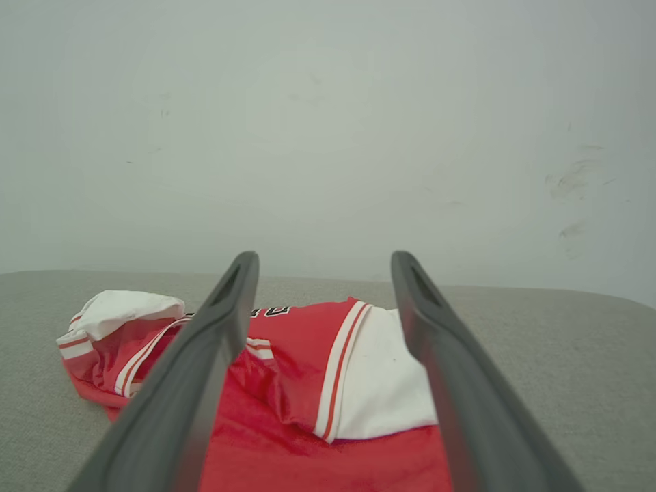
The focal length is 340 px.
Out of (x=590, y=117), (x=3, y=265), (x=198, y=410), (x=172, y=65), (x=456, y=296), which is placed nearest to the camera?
(x=198, y=410)

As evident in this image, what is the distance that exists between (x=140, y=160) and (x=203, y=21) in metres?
0.299

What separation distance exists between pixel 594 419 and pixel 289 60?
619mm

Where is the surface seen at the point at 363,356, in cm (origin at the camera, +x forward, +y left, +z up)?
(29.8, -3.2, -9.8)

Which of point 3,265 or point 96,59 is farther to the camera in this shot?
point 3,265

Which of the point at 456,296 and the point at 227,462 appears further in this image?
the point at 456,296

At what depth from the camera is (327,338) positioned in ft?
1.053

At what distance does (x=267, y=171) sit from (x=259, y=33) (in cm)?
23.7

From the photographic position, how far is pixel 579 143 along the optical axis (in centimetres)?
55.1

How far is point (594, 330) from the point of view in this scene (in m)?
0.366

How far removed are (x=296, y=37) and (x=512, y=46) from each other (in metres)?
0.348

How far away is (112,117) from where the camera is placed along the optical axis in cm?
65.3

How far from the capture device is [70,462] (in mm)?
234

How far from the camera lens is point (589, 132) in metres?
0.543

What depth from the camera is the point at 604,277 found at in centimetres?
63.0

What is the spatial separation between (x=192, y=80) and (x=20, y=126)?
436 millimetres

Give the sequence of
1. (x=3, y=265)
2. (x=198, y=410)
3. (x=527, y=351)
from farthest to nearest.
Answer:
(x=3, y=265), (x=527, y=351), (x=198, y=410)

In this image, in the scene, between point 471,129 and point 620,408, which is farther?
point 471,129

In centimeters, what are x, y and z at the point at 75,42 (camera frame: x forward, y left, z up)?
(61.0, 48.9, 39.4)

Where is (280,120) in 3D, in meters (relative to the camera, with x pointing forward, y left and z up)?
(0.607, 0.087, 0.231)

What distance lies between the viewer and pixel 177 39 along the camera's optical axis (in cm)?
58.2

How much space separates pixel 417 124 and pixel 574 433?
48.5 cm

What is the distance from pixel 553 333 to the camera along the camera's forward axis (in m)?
0.359
